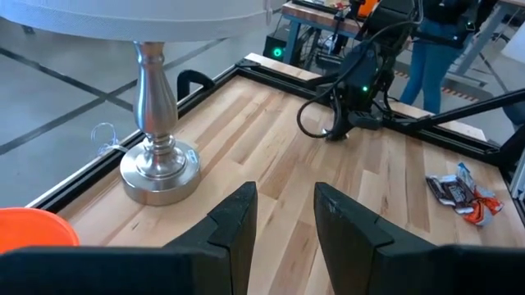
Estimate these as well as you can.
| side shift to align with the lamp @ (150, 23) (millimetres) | 96 to the left |
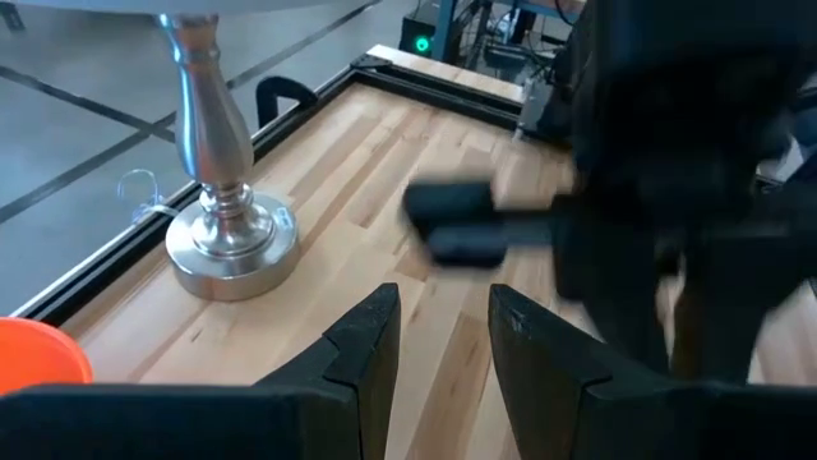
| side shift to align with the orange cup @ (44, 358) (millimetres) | 238 to the left |
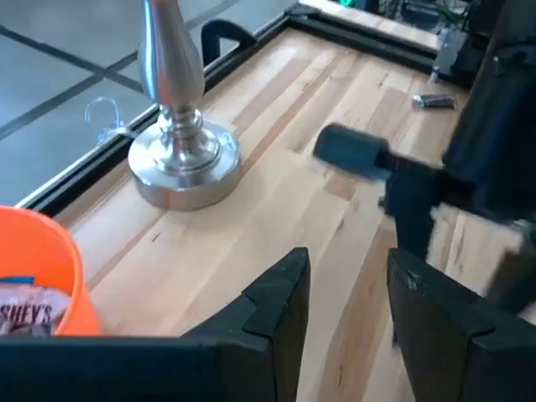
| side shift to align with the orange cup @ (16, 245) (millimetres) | 241 to the left |
